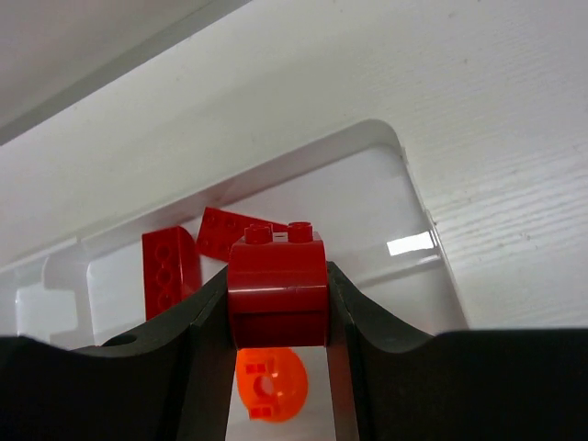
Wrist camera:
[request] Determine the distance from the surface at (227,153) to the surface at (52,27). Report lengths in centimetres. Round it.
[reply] 19 cm.
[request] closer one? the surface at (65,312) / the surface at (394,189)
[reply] The surface at (394,189).
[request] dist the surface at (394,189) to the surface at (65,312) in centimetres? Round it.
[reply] 28 cm.
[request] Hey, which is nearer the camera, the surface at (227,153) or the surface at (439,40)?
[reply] The surface at (439,40).
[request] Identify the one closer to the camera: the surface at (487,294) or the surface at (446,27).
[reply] The surface at (487,294).
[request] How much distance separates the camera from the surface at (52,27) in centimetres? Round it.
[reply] 29 cm.
